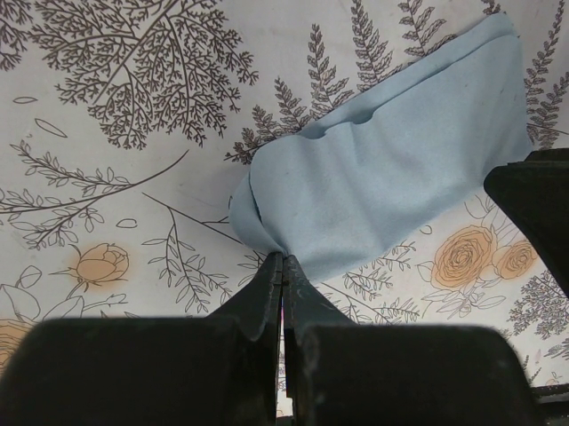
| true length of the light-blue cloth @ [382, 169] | 14 cm |
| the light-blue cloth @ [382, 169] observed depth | 14 cm |
